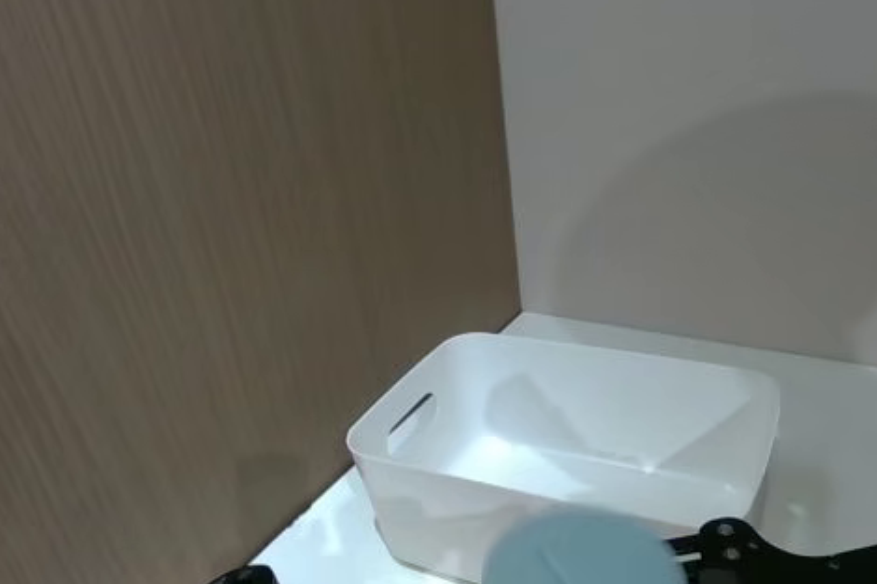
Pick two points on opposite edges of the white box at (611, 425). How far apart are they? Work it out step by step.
Physical size ≈ 31.7 cm
Opposite edges: (365, 484), (775, 386)
Size in pixels = √((775 − 365)² + (484 − 386)²) = 422 px
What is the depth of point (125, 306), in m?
0.473
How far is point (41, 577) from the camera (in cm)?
45.4
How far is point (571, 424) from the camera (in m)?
0.680
